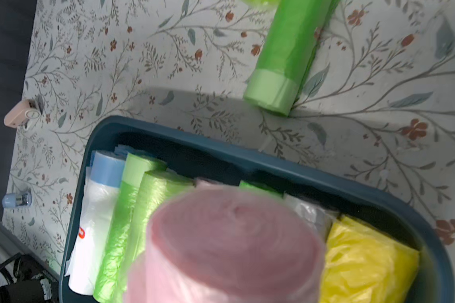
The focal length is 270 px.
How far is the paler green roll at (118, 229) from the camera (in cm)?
27.0
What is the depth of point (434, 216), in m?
0.200
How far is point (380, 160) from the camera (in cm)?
22.0
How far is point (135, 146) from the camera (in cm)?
34.3
